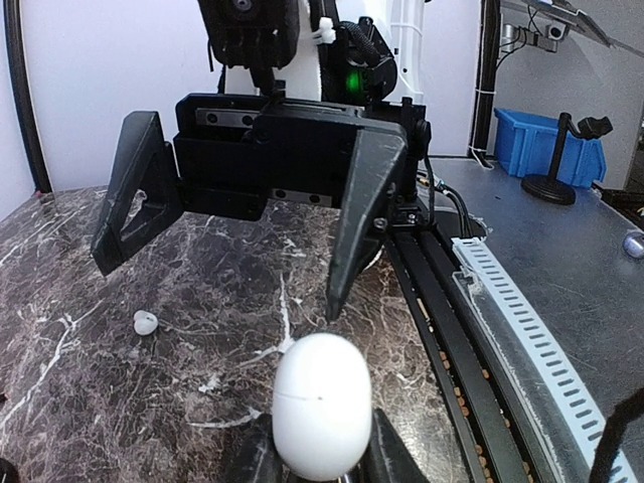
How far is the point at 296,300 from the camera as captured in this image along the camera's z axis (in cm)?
32.0

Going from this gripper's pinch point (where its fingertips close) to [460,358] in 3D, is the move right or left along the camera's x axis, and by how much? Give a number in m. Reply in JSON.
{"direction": "right", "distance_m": 0.116}

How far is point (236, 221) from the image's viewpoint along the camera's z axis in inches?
17.90

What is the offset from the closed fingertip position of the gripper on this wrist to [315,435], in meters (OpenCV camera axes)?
(-0.002, -0.014, -0.027)

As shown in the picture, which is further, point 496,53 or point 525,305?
point 496,53

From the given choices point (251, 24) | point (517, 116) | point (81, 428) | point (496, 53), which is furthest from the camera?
point (517, 116)

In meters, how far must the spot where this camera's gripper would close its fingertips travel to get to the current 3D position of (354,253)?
0.06

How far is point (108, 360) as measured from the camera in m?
0.25

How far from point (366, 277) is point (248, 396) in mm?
174

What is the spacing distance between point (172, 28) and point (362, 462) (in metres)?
0.71

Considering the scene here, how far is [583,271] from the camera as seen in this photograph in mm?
335

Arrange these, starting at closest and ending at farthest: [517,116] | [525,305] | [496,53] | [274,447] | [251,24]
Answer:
1. [274,447]
2. [251,24]
3. [525,305]
4. [496,53]
5. [517,116]

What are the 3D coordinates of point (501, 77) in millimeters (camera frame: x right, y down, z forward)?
(501, -441, 755)

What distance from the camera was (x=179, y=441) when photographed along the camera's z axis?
0.09 metres

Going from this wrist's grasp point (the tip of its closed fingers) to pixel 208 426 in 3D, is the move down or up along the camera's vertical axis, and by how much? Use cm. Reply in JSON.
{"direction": "down", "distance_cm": 7.1}

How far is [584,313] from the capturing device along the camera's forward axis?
27.6 centimetres

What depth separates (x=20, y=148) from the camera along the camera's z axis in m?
0.57

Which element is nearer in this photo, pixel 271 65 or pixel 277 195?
pixel 271 65

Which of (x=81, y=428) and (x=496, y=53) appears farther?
(x=496, y=53)

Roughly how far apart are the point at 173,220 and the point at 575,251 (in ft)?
1.55

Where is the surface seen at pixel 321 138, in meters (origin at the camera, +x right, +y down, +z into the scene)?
(0.004, -0.048, 0.155)

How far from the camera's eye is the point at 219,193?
187mm

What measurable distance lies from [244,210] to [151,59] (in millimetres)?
572

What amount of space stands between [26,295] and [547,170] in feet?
2.88

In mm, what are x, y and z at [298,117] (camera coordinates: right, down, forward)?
(-7, -57, 149)

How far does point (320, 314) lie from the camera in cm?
30.4

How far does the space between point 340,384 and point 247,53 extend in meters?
0.12
